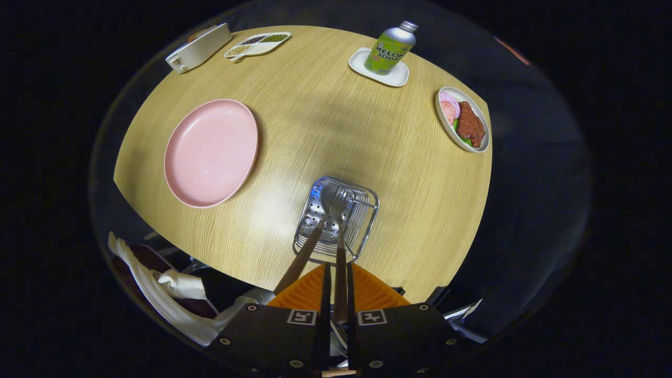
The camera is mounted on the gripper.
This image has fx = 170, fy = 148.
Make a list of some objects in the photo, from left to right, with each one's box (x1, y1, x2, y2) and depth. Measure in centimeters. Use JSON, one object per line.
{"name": "pink plate", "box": [164, 99, 258, 208], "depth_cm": 22.6}
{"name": "brown meat piece", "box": [457, 101, 485, 148], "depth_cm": 27.6}

